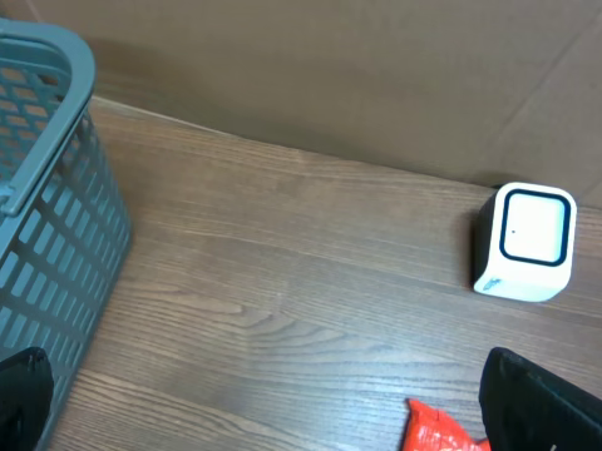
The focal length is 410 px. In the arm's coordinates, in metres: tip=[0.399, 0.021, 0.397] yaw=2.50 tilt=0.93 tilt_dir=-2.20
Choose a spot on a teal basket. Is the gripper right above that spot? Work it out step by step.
Teal basket: pixel (36, 194)
Going straight down, the gripper lands at: (260, 422)
Gap right in the picture ~ -0.160 m
Gap up in the picture ~ 0.137 m
Picture right, in the arm's axes = (cos(yaw), sin(yaw)) = (cos(2.50), sin(2.50)) = (-0.801, 0.598)
Picture up, in the arm's axes = (-sin(yaw), cos(yaw)) = (-0.598, -0.801)
Move = gap right * picture right + gap up * picture up = -0.160 * (-0.801, 0.598) + 0.137 * (-0.598, -0.801) = (0.046, -0.205) m
New position = tip + move = (0.399, 0.021) + (0.046, -0.205) = (0.445, -0.184) m
Length of the move = sqrt(0.046**2 + (-0.205)**2) = 0.210 m
Lined up (within 0.02 m)? 0.210 >= 0.02, so no
